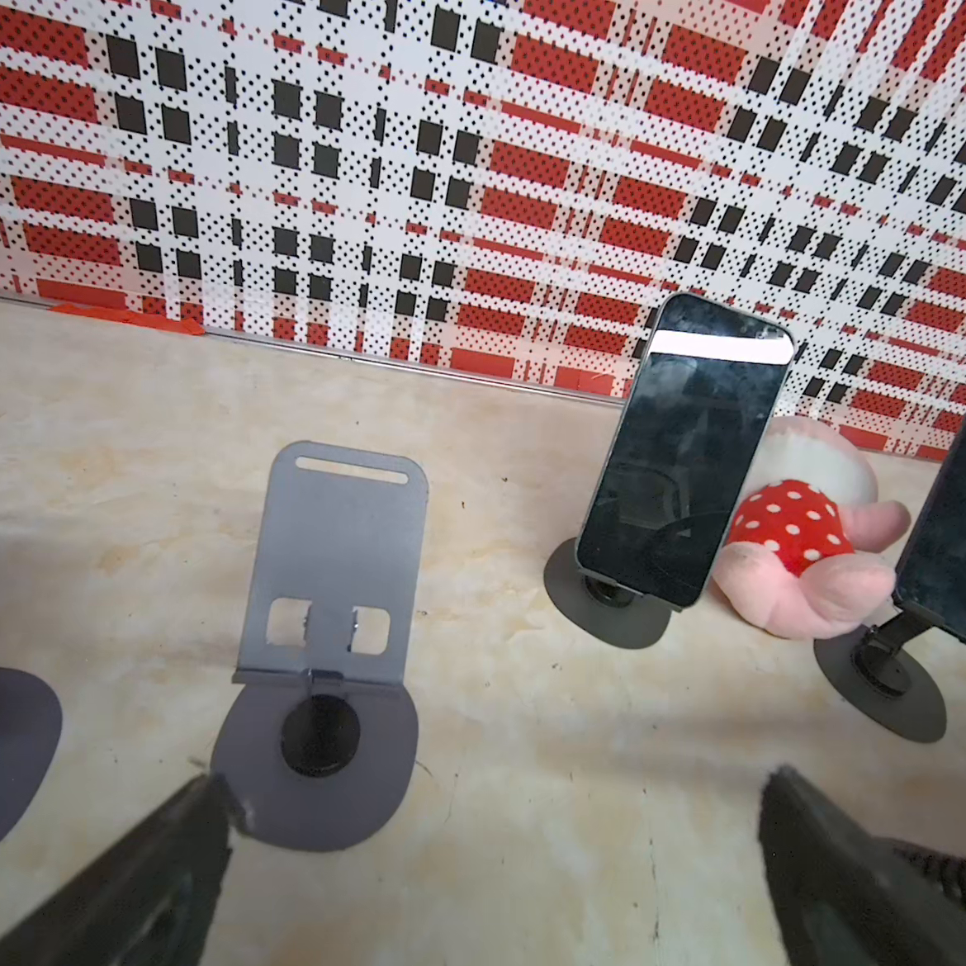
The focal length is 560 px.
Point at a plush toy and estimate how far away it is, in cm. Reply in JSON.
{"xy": [805, 575], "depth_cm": 33.1}
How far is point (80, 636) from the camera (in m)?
0.25
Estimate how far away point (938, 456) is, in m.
0.71
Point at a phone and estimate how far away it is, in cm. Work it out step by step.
Pixel: (711, 373)
Endpoints: (617, 426), (745, 474)
Size in pixels = sqrt((745 - 617)**2 + (474 - 426)**2) = 137 px
Real size ~ 7.0 cm
Distance from the camera = focal length * real size / size in pixels = 560 * 7.0 / 137 = 28.6 cm
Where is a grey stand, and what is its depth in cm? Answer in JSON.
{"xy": [314, 751], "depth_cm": 23.6}
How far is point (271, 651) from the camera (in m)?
0.20
